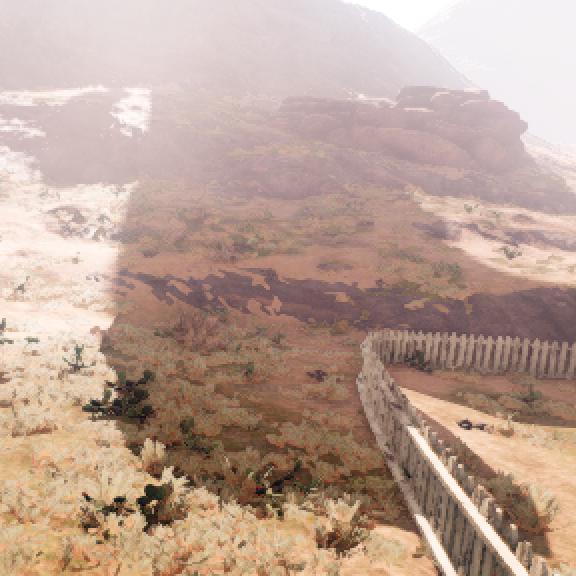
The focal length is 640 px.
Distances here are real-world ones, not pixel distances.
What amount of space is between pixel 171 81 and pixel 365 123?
2127 centimetres

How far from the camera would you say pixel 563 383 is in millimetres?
17171

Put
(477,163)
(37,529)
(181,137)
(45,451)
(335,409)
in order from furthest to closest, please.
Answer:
(477,163)
(181,137)
(335,409)
(45,451)
(37,529)

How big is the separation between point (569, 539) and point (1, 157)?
131 ft

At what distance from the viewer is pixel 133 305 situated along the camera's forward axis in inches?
790

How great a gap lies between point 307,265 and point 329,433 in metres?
15.1

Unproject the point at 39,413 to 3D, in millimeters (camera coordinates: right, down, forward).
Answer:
(-3792, 1905, 9154)

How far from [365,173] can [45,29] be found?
36970mm

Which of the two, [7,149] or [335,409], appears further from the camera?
[7,149]

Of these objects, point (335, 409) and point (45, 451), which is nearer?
point (45, 451)

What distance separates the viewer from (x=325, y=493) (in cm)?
767

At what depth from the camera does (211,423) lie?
1006 cm

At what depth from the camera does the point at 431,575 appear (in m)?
6.27

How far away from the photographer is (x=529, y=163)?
5372 cm

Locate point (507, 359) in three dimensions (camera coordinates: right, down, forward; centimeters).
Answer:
(540, 186, 1741)

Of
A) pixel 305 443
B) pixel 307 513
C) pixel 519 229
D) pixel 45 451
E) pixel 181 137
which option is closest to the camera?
pixel 307 513

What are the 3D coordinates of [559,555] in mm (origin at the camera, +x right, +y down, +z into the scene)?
(2772, 2824, 7153)

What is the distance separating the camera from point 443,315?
66.1 ft

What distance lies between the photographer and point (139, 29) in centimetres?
6344

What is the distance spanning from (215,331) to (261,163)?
78.6 ft

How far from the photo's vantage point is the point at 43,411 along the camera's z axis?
30.4 feet

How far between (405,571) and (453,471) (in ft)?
3.53

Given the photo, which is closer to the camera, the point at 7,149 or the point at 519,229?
the point at 519,229
